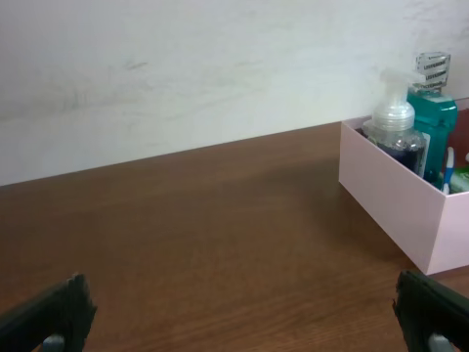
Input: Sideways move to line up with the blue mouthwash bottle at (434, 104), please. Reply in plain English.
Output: The lateral shift required before the jaws line up with the blue mouthwash bottle at (434, 104) is 19.9 centimeters to the right.
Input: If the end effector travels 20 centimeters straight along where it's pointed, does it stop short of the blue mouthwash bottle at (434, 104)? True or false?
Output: True.
